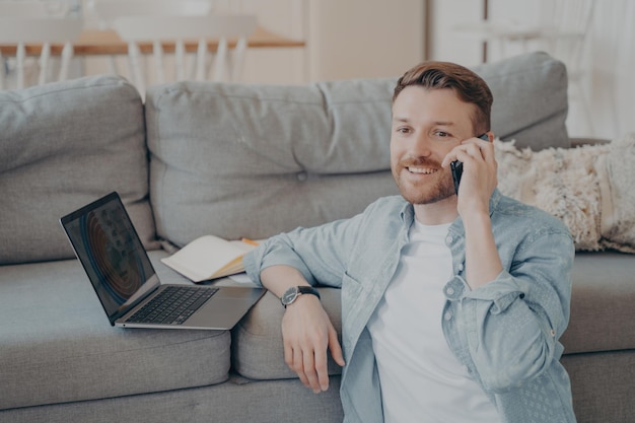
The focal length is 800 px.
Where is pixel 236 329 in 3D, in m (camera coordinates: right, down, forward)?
(-0.18, 0.26, 1.78)

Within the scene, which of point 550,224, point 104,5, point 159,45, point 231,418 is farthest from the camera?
point 104,5

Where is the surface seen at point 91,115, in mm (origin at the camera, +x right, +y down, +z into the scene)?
(-624, -267, 2215)

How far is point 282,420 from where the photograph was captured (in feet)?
5.76

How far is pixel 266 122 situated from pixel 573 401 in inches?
43.8

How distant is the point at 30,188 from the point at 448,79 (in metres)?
1.25

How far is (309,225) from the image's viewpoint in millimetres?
2312

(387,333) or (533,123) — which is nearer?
(387,333)

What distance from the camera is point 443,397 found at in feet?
4.78

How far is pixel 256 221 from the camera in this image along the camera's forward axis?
7.48 feet

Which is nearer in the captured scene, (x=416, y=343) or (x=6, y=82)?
(x=416, y=343)

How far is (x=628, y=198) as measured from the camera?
2.11 meters

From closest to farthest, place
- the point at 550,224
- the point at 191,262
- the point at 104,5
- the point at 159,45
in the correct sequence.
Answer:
the point at 550,224
the point at 191,262
the point at 159,45
the point at 104,5

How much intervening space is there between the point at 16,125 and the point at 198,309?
0.80 m

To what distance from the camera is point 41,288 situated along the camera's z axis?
1958 millimetres

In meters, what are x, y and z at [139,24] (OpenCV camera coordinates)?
(-0.77, -0.81, 3.46)

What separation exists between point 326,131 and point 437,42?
318 cm

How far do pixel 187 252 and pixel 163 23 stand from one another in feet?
5.50

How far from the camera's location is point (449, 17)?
514 cm

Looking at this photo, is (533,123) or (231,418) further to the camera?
(533,123)

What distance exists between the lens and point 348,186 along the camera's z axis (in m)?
2.35

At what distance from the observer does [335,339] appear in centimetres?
163

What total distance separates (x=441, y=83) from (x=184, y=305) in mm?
759
